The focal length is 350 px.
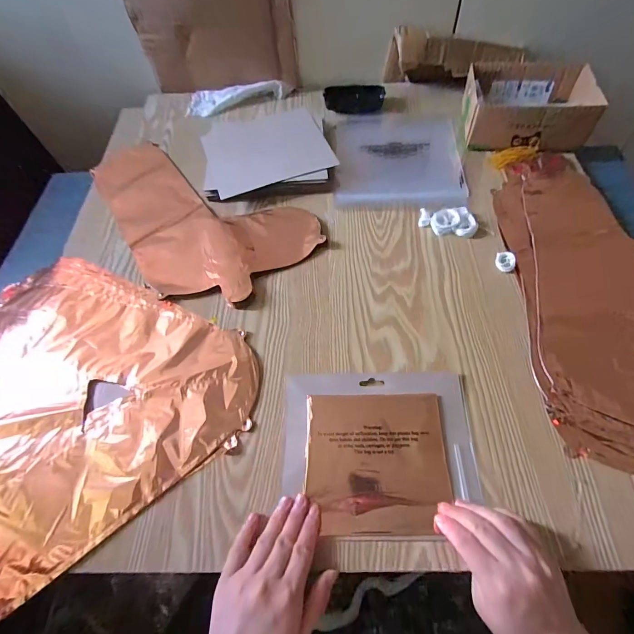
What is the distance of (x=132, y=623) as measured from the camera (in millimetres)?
333

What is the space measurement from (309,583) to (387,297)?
31.6 cm

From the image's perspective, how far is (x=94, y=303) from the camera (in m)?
0.482

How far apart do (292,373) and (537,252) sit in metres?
0.361

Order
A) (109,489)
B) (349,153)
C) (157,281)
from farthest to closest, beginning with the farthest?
(349,153), (157,281), (109,489)

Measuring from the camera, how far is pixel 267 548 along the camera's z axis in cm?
30.0

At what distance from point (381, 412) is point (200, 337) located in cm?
24.2

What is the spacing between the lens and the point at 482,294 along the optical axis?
1.435ft

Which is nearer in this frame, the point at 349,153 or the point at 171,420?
the point at 171,420

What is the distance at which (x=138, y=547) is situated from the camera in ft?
1.084

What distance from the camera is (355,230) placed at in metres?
0.511

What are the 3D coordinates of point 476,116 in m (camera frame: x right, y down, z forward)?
(0.250, -0.313, 0.545)

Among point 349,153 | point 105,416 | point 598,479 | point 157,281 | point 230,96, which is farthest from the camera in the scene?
point 230,96

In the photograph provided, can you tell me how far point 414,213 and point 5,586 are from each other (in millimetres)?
623

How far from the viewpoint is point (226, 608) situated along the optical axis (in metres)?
0.275

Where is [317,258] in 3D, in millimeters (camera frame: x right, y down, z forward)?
(1, -81, 492)

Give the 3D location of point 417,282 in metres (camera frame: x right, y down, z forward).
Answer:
(0.133, -0.045, 0.455)

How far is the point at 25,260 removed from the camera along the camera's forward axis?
62.2cm

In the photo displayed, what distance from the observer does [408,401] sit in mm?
367

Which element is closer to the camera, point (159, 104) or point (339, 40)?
point (339, 40)

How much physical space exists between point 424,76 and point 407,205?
0.322 metres

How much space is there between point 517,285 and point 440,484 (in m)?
0.267

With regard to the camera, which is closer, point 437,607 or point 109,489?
point 109,489
